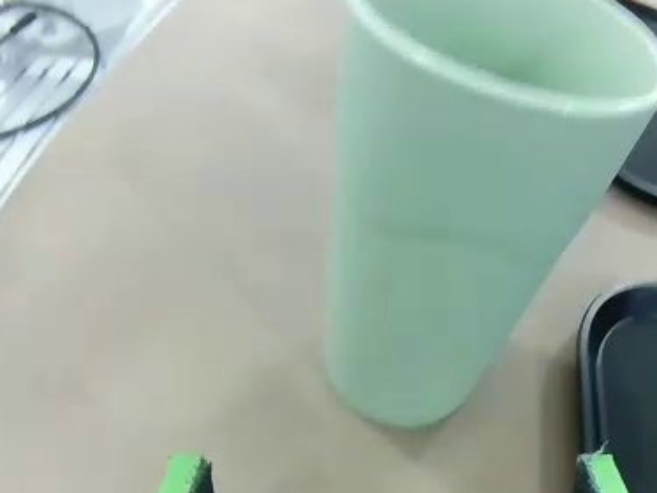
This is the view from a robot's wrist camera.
1. What's the depth to the point at 432,414 (metres)? Leave out the unit.
0.243
2. Which is the closer of the two, the point at 302,143 or the tumbler near 467,185?
tumbler near 467,185
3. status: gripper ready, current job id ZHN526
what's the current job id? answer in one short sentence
the current job id is ZHN526.
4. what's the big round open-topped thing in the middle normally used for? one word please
drinking
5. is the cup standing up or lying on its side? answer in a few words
standing upright
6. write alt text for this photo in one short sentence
a pale green cup on a beige surface, with black trays at the right edge.
